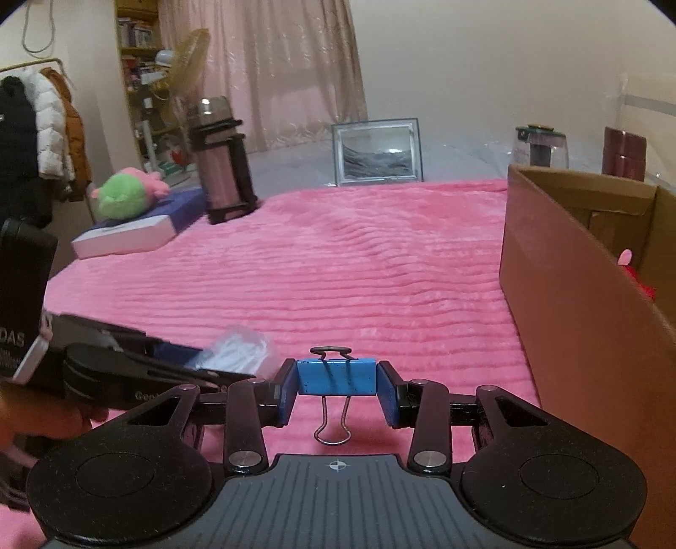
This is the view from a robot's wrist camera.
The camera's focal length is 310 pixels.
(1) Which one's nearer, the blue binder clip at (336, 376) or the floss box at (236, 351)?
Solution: the blue binder clip
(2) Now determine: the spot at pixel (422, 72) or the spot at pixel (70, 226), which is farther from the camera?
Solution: the spot at pixel (70, 226)
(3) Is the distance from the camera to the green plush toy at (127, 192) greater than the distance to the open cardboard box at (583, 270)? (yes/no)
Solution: yes
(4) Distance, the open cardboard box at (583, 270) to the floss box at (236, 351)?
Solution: roughly 9.5 inches
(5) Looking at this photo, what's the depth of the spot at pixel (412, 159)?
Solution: roughly 27.4 inches
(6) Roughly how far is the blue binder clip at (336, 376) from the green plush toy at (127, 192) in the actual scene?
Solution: roughly 29.2 inches
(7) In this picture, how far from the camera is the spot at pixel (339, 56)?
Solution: roughly 60.7 inches
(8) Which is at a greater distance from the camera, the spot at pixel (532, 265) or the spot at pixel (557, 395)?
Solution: the spot at pixel (532, 265)
